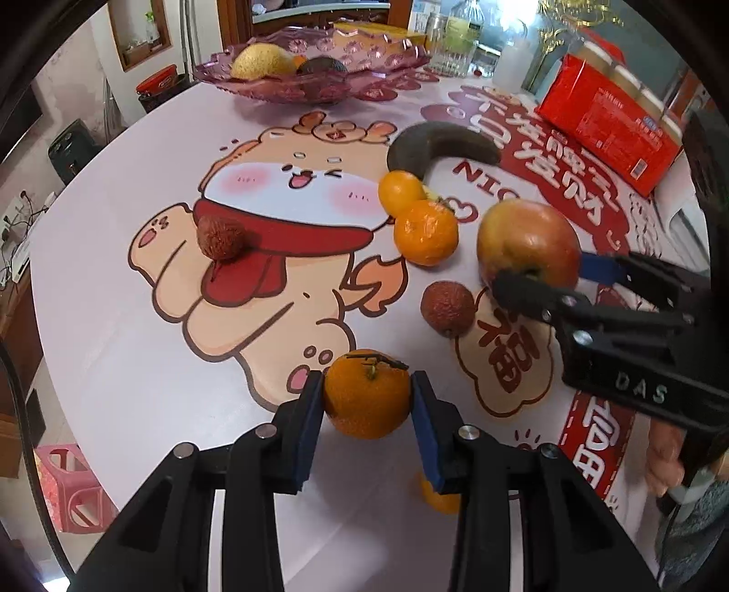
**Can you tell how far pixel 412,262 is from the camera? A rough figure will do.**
7 inches, roughly.

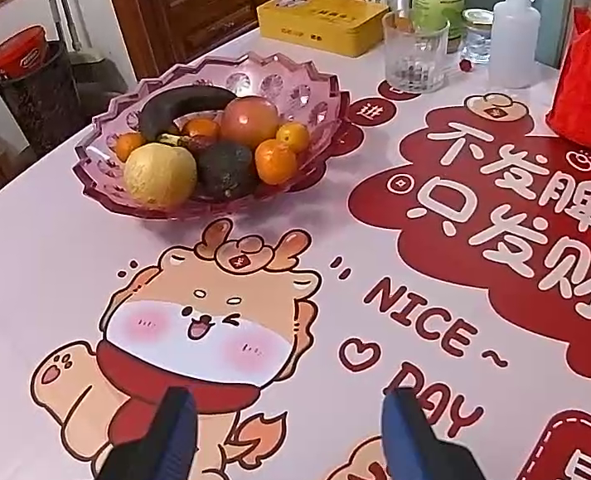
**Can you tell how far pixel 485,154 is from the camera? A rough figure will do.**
20 inches, roughly.

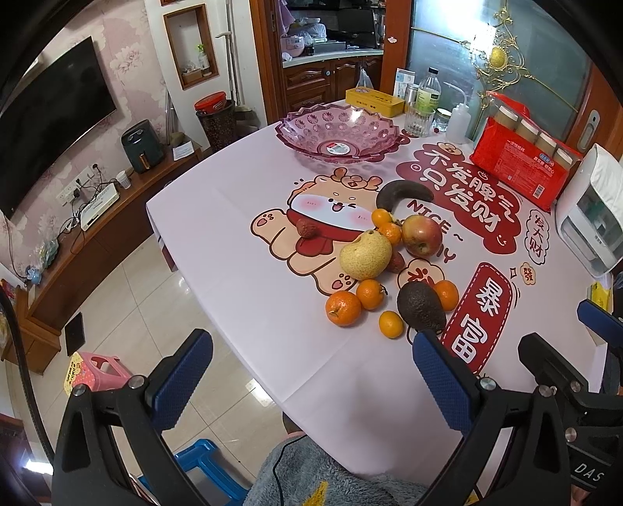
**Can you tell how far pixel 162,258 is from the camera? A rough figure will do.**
51 inches, roughly.

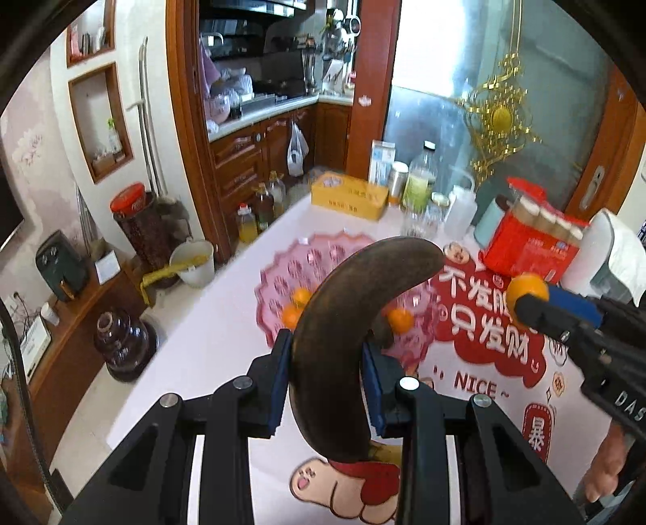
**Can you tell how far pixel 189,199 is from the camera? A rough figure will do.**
45 inches, roughly.

